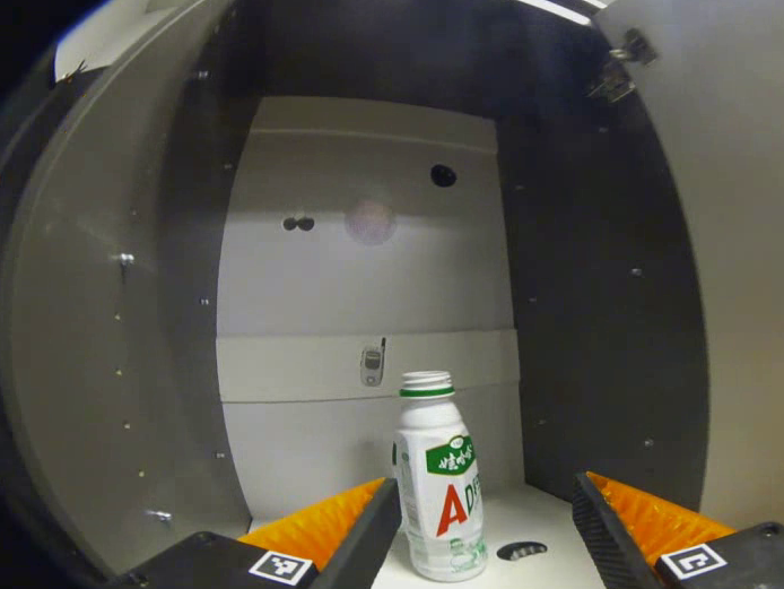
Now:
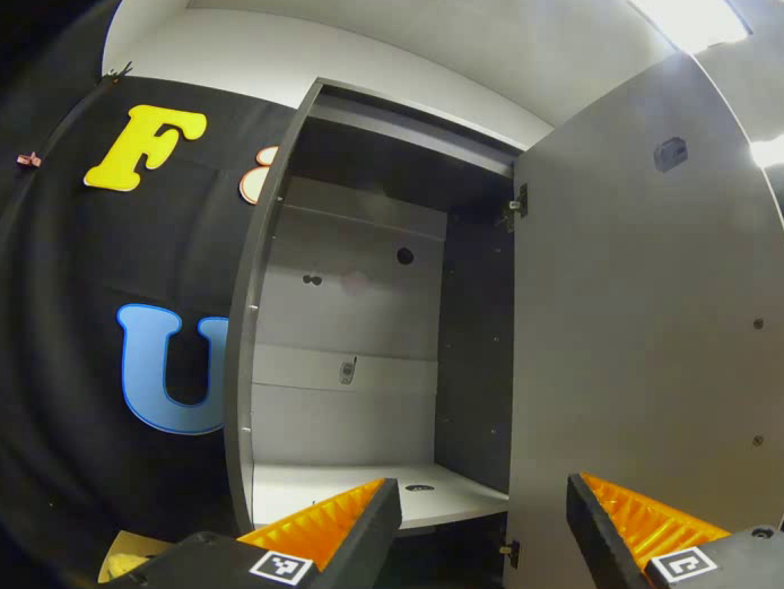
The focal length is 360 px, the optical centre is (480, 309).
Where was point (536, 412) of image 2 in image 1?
[767, 409]
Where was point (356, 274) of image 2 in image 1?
[369, 206]
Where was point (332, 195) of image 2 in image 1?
[320, 107]
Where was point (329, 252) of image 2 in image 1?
[321, 181]
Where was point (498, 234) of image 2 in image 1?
[596, 110]
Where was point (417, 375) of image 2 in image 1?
[489, 357]
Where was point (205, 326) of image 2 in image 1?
hidden
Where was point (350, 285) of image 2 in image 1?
[362, 223]
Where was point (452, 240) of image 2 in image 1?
[509, 146]
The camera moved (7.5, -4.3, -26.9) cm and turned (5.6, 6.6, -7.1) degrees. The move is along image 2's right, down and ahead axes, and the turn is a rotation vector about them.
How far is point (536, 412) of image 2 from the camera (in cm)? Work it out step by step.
In image 1: (767, 409)
Lens distortion: too large to triangulate
Depth by eye ≈ 44.1 cm
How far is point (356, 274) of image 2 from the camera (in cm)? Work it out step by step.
In image 1: (369, 206)
Lens distortion: too large to triangulate
Depth by eye ≈ 67.2 cm
